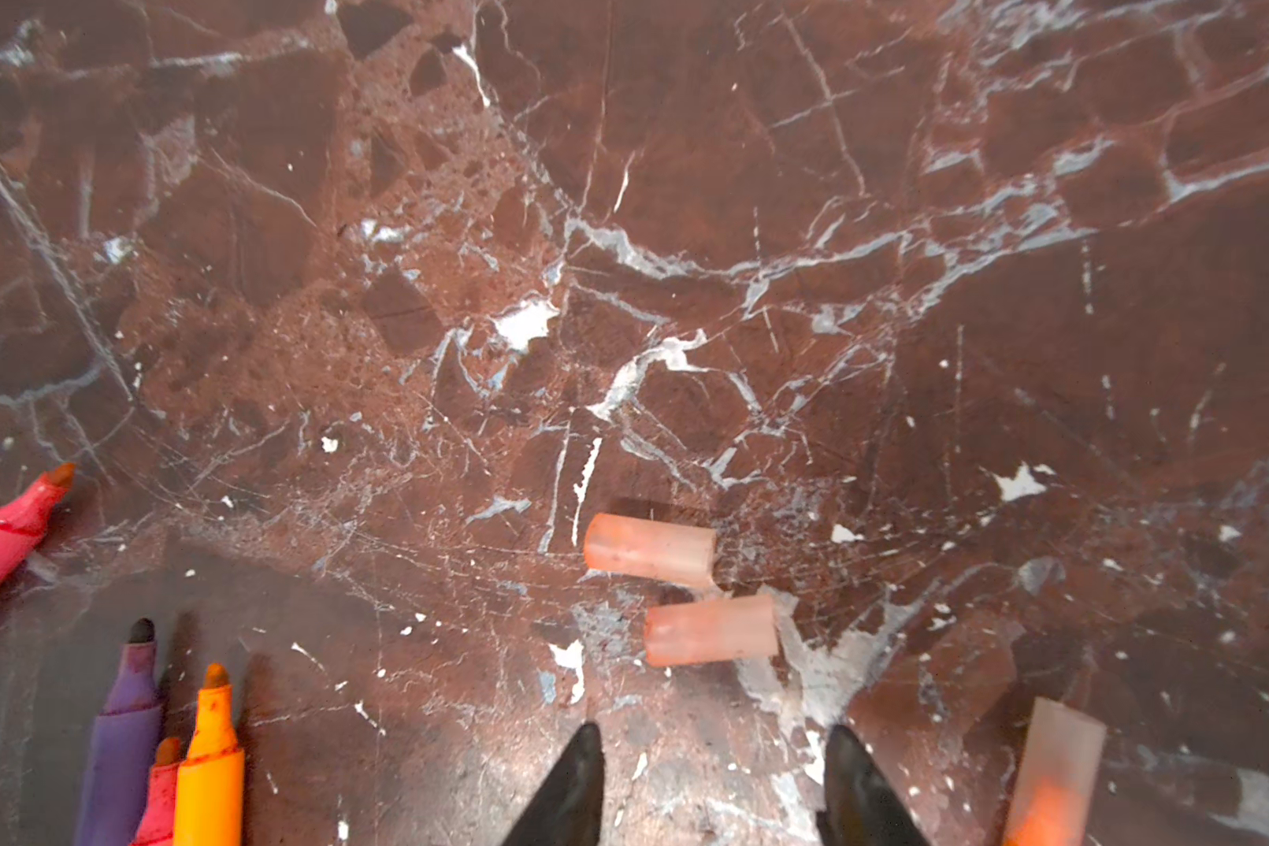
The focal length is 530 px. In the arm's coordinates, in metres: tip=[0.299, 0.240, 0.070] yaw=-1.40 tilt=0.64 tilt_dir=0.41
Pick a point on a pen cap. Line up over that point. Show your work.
Pen cap: at (1065, 741)
Where the gripper would land: (737, 666)
Offset right in the image ≈ 0.082 m
Offset up in the image ≈ -0.012 m
Image right, in the arm's axes = (cos(yaw), sin(yaw)) = (cos(-1.40), sin(-1.40)) = (0.170, -0.985)
Image up, in the arm's axes = (-sin(yaw), cos(yaw)) = (0.985, 0.170)
Move = offset right × image right + offset up × image up = 0.082 × (0.170, -0.985) + (-0.012) × (0.985, 0.170) = (0.002, -0.083) m
Target = tip + move = (0.299, 0.240) + (0.002, -0.083) = (0.301, 0.157) m
Distance to move = √(0.002² + (-0.083)²) = 0.083 m
Lined up already (within 0.02 m)? 0.083 ≥ 0.02, so no
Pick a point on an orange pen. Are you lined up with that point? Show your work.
Orange pen: at (209, 781)
Where the gripper would land: (737, 666)
Offset right in the image ≈ -0.160 m
Offset up in the image ≈ -0.032 m
Image right, in the arm's axes = (cos(yaw), sin(yaw)) = (cos(-1.40), sin(-1.40)) = (0.170, -0.985)
Image up, in the arm's axes = (-sin(yaw), cos(yaw)) = (0.985, 0.170)
Move = offset right × image right + offset up × image up = -0.160 × (0.170, -0.985) + (-0.032) × (0.985, 0.170) = (-0.059, 0.152) m
Target = tip + move = (0.299, 0.240) + (-0.059, 0.152) = (0.240, 0.392) m
Distance to move = √((-0.059)² + 0.152²) = 0.163 m
Lined up (within 0.02 m)? 0.163 ≥ 0.02, so no
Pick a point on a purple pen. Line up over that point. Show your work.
Purple pen: at (124, 734)
Where the gripper would land: (737, 666)
Offset right in the image ≈ -0.192 m
Offset up in the image ≈ -0.022 m
Image right, in the arm's axes = (cos(yaw), sin(yaw)) = (cos(-1.40), sin(-1.40)) = (0.170, -0.985)
Image up, in the arm's axes = (-sin(yaw), cos(yaw)) = (0.985, 0.170)
Move = offset right × image right + offset up × image up = -0.192 × (0.170, -0.985) + (-0.022) × (0.985, 0.170) = (-0.054, 0.185) m
Target = tip + move = (0.299, 0.240) + (-0.054, 0.185) = (0.245, 0.425) m
Distance to move = √((-0.054)² + 0.185²) = 0.193 m
Lined up already (within 0.02 m)? 0.193 ≥ 0.02, so no
